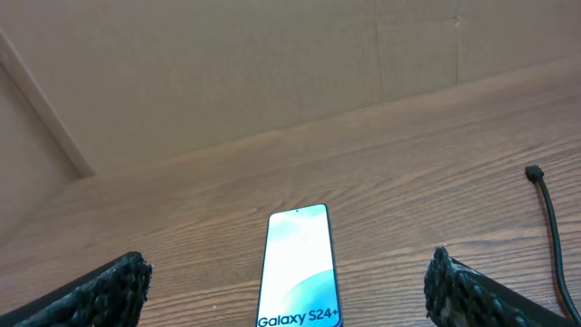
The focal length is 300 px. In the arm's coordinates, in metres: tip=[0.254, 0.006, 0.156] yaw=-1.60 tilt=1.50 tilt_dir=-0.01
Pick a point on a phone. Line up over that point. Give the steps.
Phone: pixel (300, 302)
Spot straight below the gripper: below the image
Error right in the image ≈ -0.030 m
Error up in the image ≈ 0.096 m
Image right, in the arm's axes = (cos(yaw), sin(yaw)) = (cos(-1.60), sin(-1.60)) = (-0.029, -1.000)
Image up, in the arm's axes = (-sin(yaw), cos(yaw)) = (1.000, -0.029)
Move = error right · image right + error up · image up = -0.030 · (-0.029, -1.000) + 0.096 · (1.000, -0.029) = (0.097, 0.027) m
Goal = tip + move = (0.254, 0.006) + (0.097, 0.027) = (0.351, 0.033) m
Distance to move = √(0.097² + 0.027²) = 0.101 m
Lined up to begin with (within 0.02 m)? 0.101 ≥ 0.02, so no
